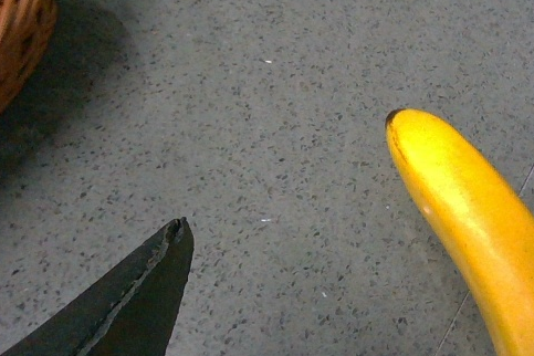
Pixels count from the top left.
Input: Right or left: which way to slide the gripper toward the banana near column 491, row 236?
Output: right
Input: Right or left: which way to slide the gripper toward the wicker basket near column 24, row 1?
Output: left
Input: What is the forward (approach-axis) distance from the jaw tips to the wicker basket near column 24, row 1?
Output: 4.7 inches
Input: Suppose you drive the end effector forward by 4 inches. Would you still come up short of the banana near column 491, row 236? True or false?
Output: false
